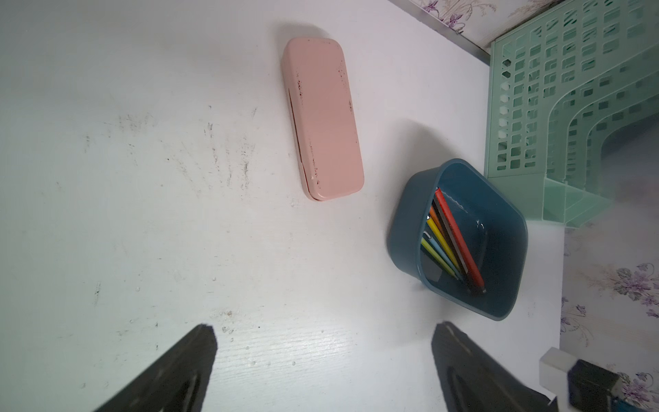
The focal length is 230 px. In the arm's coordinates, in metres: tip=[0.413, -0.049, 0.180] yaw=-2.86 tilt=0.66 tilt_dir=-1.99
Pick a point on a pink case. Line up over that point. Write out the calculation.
Pink case: pixel (312, 62)
Spot straight below the gripper: (253, 256)
Gap right in the picture ≈ 0.054 m
Gap up in the picture ≈ 0.194 m
Picture right, in the arm's axes = (cos(yaw), sin(yaw)) = (cos(-2.86), sin(-2.86)) = (-0.961, -0.278)
Picture up, in the arm's axes = (-sin(yaw), cos(yaw)) = (0.278, -0.961)
Move = gap right × picture right + gap up × picture up = 0.054 × (-0.961, -0.278) + 0.194 × (0.278, -0.961) = (0.002, -0.201) m
Target = tip + move = (0.413, -0.049) + (0.002, -0.201) = (0.415, -0.250) m
Length of the move = √(0.002² + (-0.201)²) = 0.201 m
Lined up before the move (within 0.02 m)? 0.201 ≥ 0.02, so no
